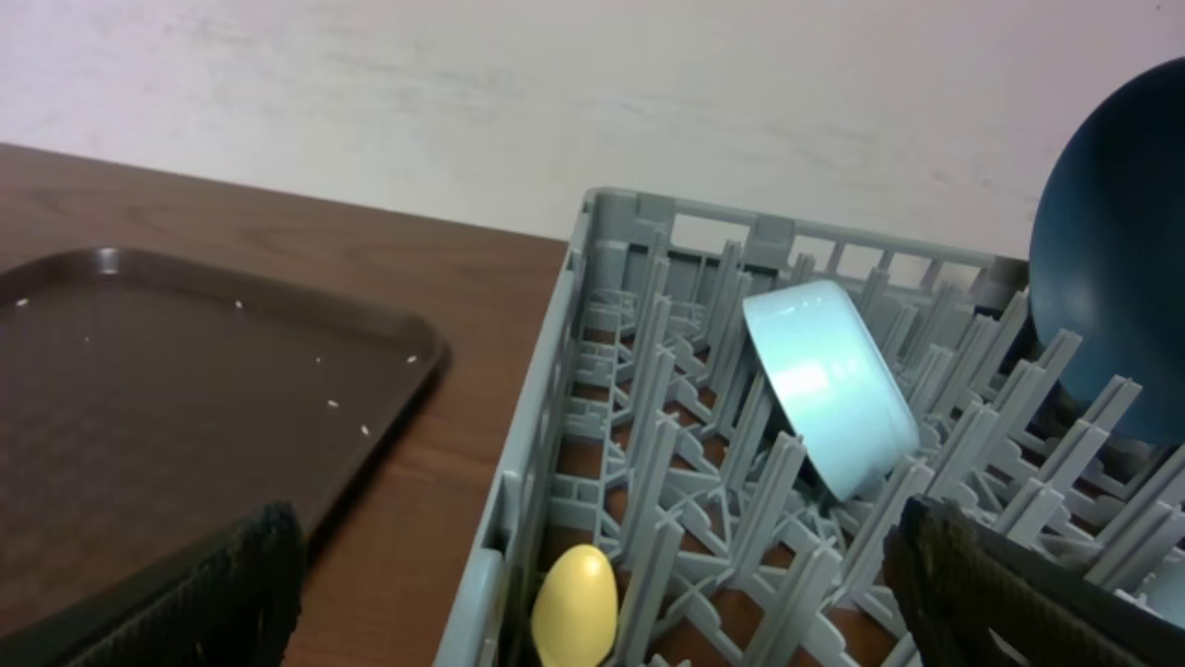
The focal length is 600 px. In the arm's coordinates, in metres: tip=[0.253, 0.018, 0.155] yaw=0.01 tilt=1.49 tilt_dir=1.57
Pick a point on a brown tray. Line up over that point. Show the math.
Brown tray: pixel (212, 386)
Going straight down, the gripper lands: below the picture
Offset right in the picture ≈ -0.207 m
Offset up in the picture ≈ 0.224 m
Picture right, in the arm's axes = (cos(yaw), sin(yaw)) = (cos(0.01), sin(0.01)) = (1.000, 0.010)
Picture up, in the arm's axes = (-sin(yaw), cos(yaw)) = (-0.010, 1.000)
Move = offset right × picture right + offset up × picture up = -0.207 × (1.000, 0.010) + 0.224 × (-0.010, 1.000) = (-0.209, 0.222) m
Target = tip + move = (0.253, 0.018) + (-0.209, 0.222) = (0.044, 0.240) m
Length of the move = √((-0.209)² + 0.222²) = 0.305 m
Lined up before moving (within 0.02 m)? 0.305 ≥ 0.02, so no
